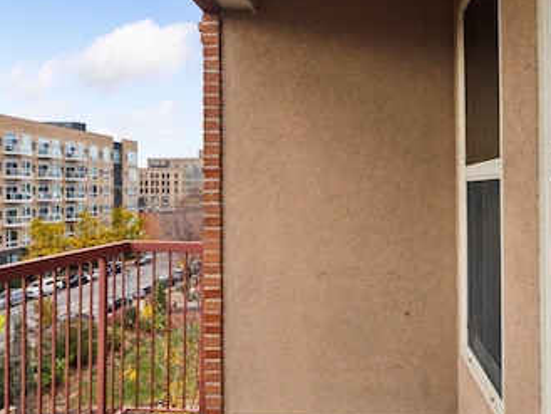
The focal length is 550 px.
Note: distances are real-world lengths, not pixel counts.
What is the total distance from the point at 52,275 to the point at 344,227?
4.77 feet

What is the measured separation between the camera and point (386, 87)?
2973 mm

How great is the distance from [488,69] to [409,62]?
2.56 ft

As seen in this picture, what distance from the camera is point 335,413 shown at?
3083mm

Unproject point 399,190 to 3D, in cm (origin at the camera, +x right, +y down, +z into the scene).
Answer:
(69, -9, 298)

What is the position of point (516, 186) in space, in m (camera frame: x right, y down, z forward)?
(0.78, -0.06, 1.69)

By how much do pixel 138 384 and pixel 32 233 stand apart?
1.36m

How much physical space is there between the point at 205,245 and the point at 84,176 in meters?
4.51

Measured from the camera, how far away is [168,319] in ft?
11.6

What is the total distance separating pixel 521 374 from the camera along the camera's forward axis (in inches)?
64.8

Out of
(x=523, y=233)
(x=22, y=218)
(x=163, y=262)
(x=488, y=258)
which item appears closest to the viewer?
(x=523, y=233)

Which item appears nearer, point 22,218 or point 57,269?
point 57,269

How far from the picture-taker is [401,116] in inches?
117

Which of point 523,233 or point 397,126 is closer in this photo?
point 523,233

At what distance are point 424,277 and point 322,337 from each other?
2.17ft

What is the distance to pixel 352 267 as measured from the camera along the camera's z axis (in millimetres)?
3045

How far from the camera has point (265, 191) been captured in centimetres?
312

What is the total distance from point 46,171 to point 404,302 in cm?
550

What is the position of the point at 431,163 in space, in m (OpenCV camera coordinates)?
(0.86, -0.24, 2.94)

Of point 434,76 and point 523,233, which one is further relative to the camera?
point 434,76

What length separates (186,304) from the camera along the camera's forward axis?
351cm

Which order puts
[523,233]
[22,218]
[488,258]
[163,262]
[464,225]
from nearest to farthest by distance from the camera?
[523,233] < [488,258] < [464,225] < [163,262] < [22,218]

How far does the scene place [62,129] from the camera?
850 centimetres
